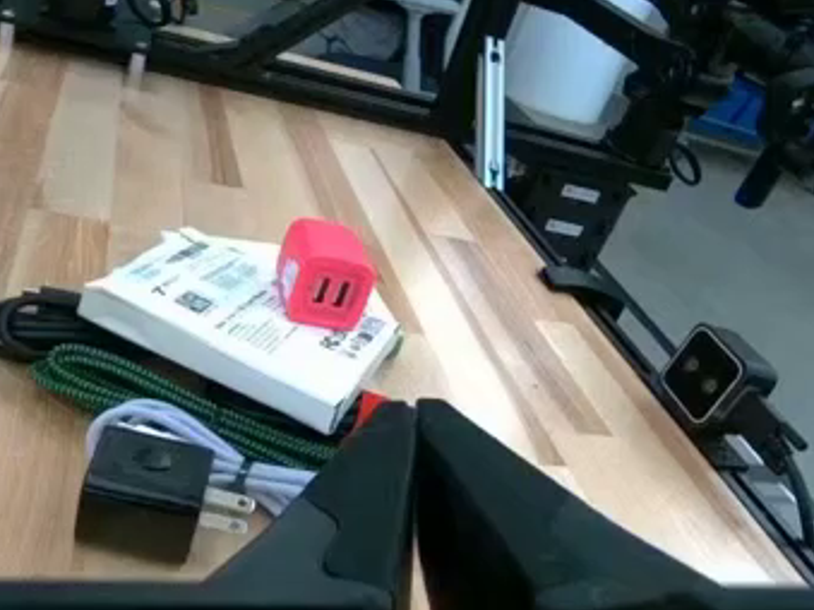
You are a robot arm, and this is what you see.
What left/right and up/down correction puts the black adapter at pixel x=145, y=507 dead ahead of the jaws?
Answer: Left by 75 mm, then down by 91 mm.
Relative to where the hand is now, is the white box at pixel x=224, y=306 left or right?
Answer: Left.
Is the black adapter at pixel x=145, y=507 still farther away than 270 mm along the line the tool tip is pointing?
Answer: No.
If we only count the gripper's forward direction, how far is the white box at pixel x=224, y=306 from the fingertips?
Answer: 213 mm.
